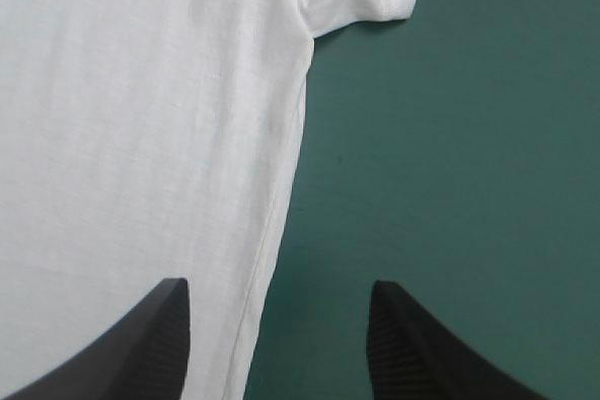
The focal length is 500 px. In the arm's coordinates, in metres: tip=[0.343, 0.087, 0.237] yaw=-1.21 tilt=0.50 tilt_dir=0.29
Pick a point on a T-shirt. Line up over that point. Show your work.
T-shirt: pixel (128, 96)
Where the gripper would land: (263, 280)
Error right in the picture: about -0.078 m
Error up in the picture: about 0.099 m
Picture right, in the arm's axes = (cos(yaw), sin(yaw)) = (cos(-1.21), sin(-1.21)) = (0.353, -0.936)
Picture up, in the arm's axes = (-sin(yaw), cos(yaw)) = (0.936, 0.353)
Move = error right * picture right + error up * picture up = -0.078 * (0.353, -0.936) + 0.099 * (0.936, 0.353) = (0.065, 0.108) m
Goal = tip + move = (0.343, 0.087) + (0.065, 0.108) = (0.408, 0.195) m
Length of the move = sqrt(0.065^2 + 0.108^2) = 0.126 m
Lined up before moving (within 0.02 m)? 0.126 >= 0.02, so no
